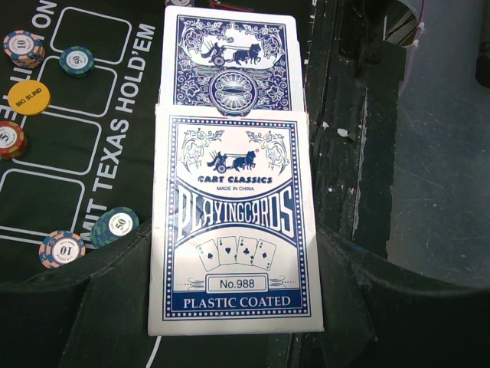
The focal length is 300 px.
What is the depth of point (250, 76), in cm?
13.1
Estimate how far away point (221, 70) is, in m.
0.130
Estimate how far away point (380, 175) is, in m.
0.440
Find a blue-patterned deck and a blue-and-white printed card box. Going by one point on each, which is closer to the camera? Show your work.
Blue-patterned deck: pixel (230, 62), depth ~ 13.2 cm
Blue-and-white printed card box: pixel (233, 231), depth ~ 11.1 cm
Depths: 11.1 < 13.2
Closer to the camera: blue-and-white printed card box
